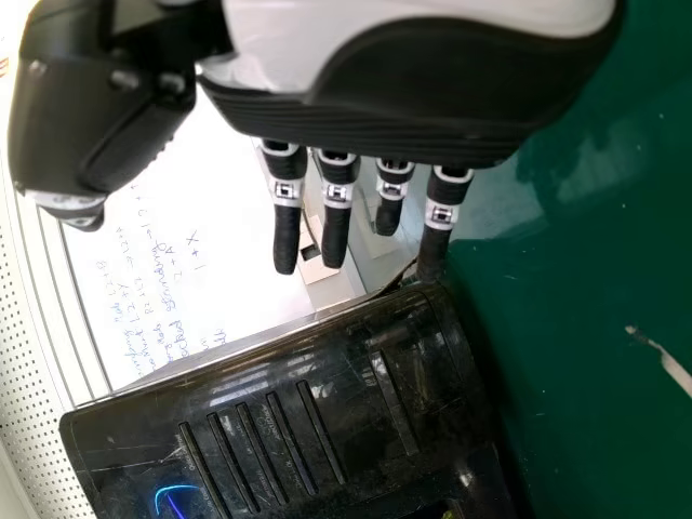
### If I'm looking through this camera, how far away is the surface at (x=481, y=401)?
22.3 cm.

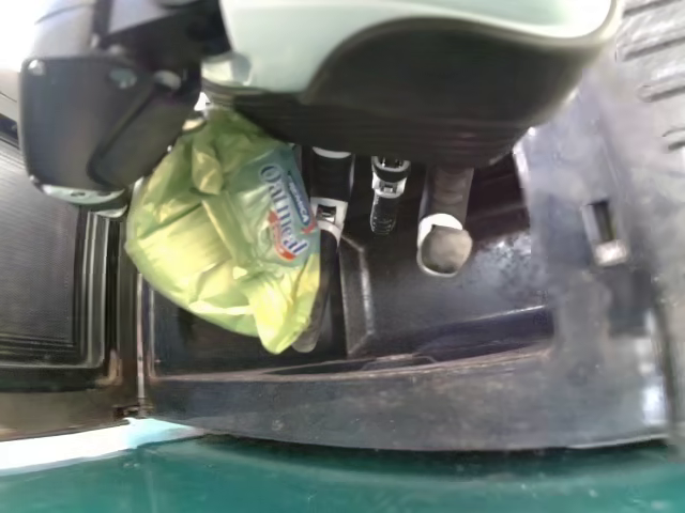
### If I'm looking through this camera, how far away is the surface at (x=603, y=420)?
12.0 cm.

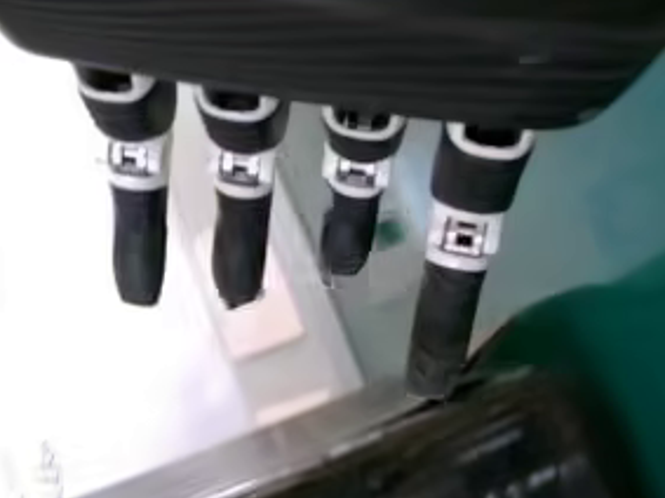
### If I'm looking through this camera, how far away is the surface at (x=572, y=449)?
24.0 cm.

